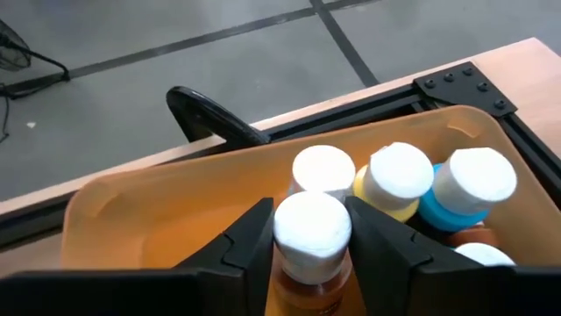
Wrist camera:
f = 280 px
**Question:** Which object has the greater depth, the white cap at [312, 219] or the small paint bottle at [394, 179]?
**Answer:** small paint bottle

